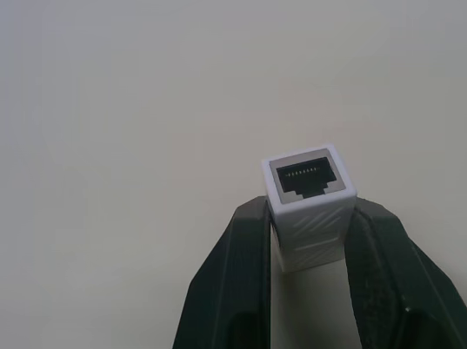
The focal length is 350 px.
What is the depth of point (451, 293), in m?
0.061
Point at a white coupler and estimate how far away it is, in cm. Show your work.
Location: (309, 205)
Opposite edges: (272, 216), (356, 199)
Size in pixels = √((356 − 272)² + (216 − 199)²) = 86 px
True size ≈ 2.1 cm
Distance = focal length × true size ÷ size in pixels = 350 × 2.1 ÷ 86 = 8.5 cm
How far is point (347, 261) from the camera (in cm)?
9.2
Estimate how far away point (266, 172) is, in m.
0.091
